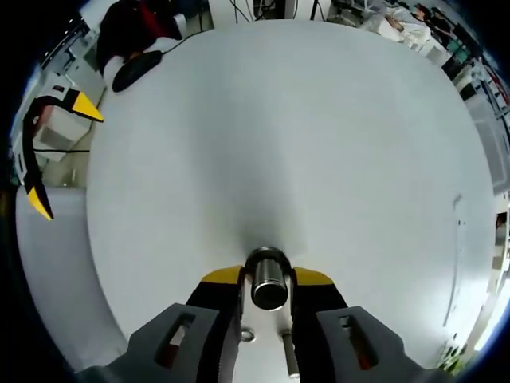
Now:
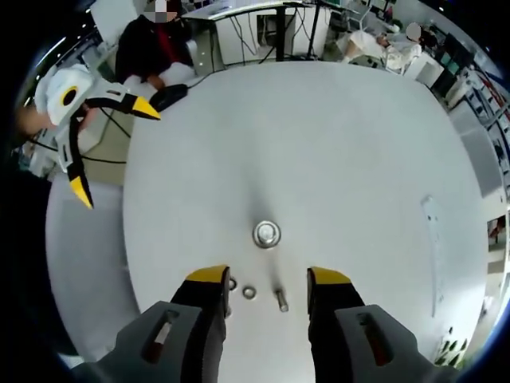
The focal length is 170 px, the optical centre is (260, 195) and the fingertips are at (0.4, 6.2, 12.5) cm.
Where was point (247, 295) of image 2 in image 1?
[244, 337]
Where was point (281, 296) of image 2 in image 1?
[288, 340]
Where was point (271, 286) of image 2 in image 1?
[276, 328]
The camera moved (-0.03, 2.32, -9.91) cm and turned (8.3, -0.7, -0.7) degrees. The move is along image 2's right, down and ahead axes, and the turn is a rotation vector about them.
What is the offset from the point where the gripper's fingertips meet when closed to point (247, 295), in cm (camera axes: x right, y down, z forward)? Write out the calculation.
Same point in image 1: (244, 337)
Lens distortion: too large to triangulate
Depth ≈ 20.2 cm
Right of the camera ≈ -1.8 cm
Down from the camera ≈ 13.6 cm
From the fingertips = (right, down, depth) - fingertips = (-1.8, 13.6, 20.2) - (0.4, 6.2, 12.5) = (-2.2, 7.4, 7.7) cm
If I closed now, would that point be between the fingertips? no
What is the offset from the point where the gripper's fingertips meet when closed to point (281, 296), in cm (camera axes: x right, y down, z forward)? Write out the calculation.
Same point in image 1: (288, 340)
Lens distortion: too large to triangulate
Depth ≈ 17.8 cm
Right of the camera ≈ 2.5 cm
Down from the camera ≈ 12.2 cm
From the fingertips = (right, down, depth) - fingertips = (2.5, 12.2, 17.8) - (0.4, 6.2, 12.5) = (2.1, 6.0, 5.3) cm
If I closed now, would that point be between the fingertips? no
